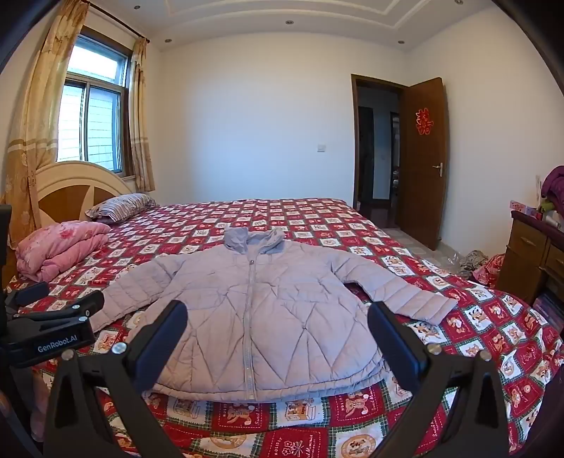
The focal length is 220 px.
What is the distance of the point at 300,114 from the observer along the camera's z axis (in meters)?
2.190

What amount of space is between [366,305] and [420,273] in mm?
280

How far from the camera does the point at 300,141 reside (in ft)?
7.625

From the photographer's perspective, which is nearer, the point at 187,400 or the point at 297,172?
the point at 187,400

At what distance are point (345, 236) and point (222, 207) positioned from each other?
3.127 feet

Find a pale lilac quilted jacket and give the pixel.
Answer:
(261, 310)

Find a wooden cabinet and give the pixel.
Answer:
[529, 257]

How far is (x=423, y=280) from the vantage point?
0.529 meters

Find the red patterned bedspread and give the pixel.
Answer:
(317,433)

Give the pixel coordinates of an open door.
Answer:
(423,159)

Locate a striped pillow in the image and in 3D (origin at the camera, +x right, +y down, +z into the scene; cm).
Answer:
(120, 206), at (-114.6, -24.3, 126.0)

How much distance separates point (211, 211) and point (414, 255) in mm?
1237

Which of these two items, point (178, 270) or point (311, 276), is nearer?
point (311, 276)

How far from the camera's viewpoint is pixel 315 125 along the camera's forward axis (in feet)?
7.396

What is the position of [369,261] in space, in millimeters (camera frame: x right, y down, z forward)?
(266, 63, 584)

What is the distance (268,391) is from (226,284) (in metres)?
0.279

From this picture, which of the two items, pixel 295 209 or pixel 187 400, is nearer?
pixel 187 400

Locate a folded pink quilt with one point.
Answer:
[60, 247]

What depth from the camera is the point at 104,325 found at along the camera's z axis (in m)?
0.370

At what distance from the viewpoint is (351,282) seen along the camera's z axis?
1.628 feet

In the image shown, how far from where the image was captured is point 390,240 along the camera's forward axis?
0.843 meters

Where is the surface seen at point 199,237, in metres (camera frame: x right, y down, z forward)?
(-0.361, -0.012, 0.957)

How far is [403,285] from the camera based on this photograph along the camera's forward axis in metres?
0.469
